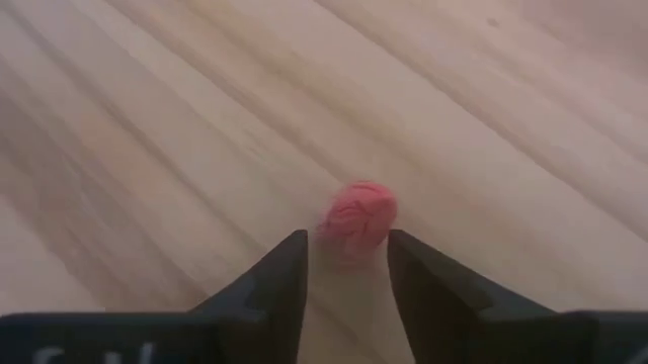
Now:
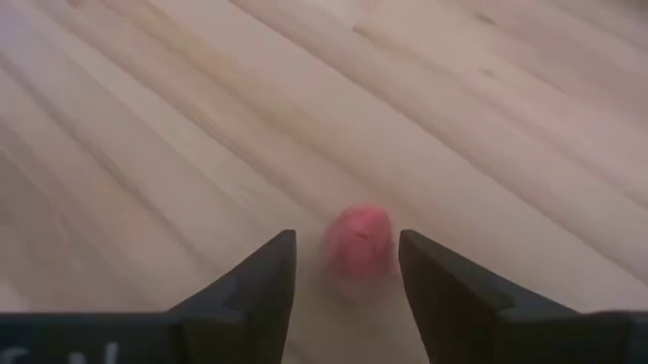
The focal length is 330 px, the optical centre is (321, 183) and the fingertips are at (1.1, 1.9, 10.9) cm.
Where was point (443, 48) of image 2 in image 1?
out of view
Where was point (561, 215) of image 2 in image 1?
[562, 170]
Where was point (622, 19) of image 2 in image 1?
out of view
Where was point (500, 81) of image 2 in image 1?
[506, 32]
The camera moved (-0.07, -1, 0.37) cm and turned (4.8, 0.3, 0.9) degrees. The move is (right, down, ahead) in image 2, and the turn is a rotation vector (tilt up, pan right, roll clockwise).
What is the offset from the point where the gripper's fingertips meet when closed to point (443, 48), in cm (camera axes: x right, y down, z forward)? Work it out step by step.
Match in image 1: out of view, so can't triangulate
Depth ~ 14.8 cm
Right of the camera = (x - centre x) * depth / focal length = (443 - 321) * 14.8 / 330 = 5.5 cm
Down from the camera = (y - centre y) * depth / focal length = (48 - 183) * 14.8 / 330 = -6.1 cm
From the fingertips = (right, down, depth) - fingertips = (5.5, -6.1, 14.8) - (1.1, 1.9, 10.9) = (4.4, -8.0, 3.9) cm
Between the fingers? no
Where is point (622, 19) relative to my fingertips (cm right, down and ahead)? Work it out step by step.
Match in image 1: out of view, so can't triangulate
Depth ~ 15.2 cm
Right of the camera = (x - centre x) * depth / focal length = (622 - 321) * 15.2 / 330 = 13.9 cm
Down from the camera = (y - centre y) * depth / focal length = (19 - 183) * 15.2 / 330 = -7.6 cm
From the fingertips = (right, down, depth) - fingertips = (13.9, -7.6, 15.2) - (1.1, 1.9, 10.9) = (12.8, -9.5, 4.3) cm
Between the fingers? no
